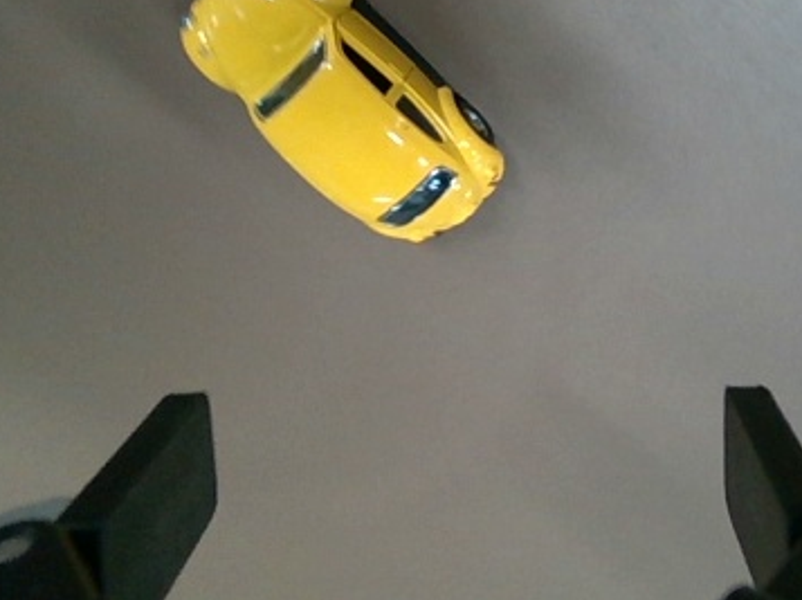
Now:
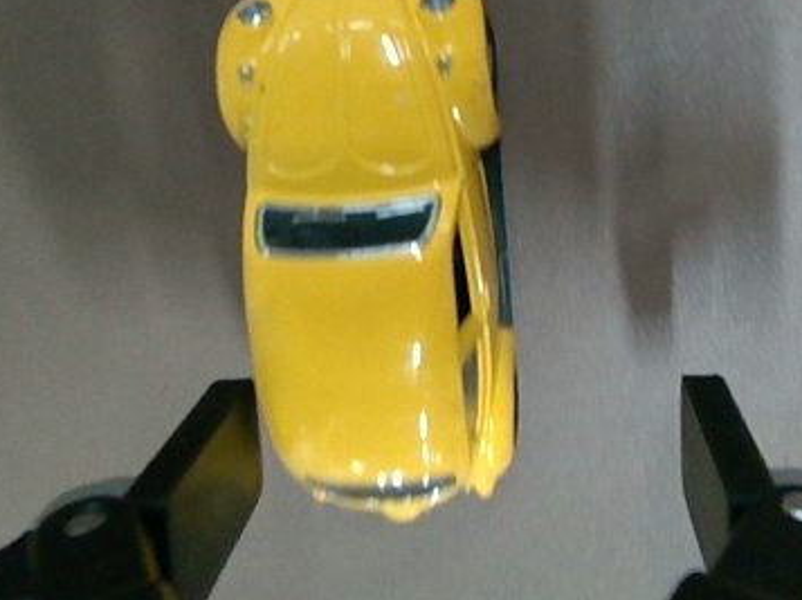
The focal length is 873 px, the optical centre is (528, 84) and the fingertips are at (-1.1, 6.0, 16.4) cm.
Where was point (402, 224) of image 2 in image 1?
[314, 59]
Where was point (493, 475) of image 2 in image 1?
[488, 178]
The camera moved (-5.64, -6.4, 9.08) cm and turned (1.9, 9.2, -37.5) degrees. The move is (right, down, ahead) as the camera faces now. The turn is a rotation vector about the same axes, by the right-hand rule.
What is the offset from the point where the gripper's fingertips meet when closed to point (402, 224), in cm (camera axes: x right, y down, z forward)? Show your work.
In image 1: (314, 59)
Lens distortion: small
With the camera's turn undone = (314, 59) rotated by (-1.9, -9.2, 37.5) degrees = (223, -91)
Parallax in y = -91 − 224 = -315 px
Pixels from centre = -91 − 84 = -175 px
Depth = (focal length × move down − pixels from centre × move ahead) ÷ parallax = (873 × (-6.4) − (-175) × 9.08) ÷ (-315) = (-5587.2 − (-1589)) ÷ (-315) = -3998.2 ÷ (-315) = 12.7 cm
Right of the camera = (x − centre x) × depth ÷ focal length = (402 − 528) × 12.7 ÷ 873 = -1.8 cm
Down from the camera = (y − centre y) × depth ÷ focal length = (224 − 84) × 12.7 ÷ 873 = 2.0 cm
Offset = (right, down, depth) − fingertips = (-1.8, 2.0, 12.7) − (-1.1, 6.0, 16.4) = (-0.7, -4.0, -3.7) cm
Between the fingers? no
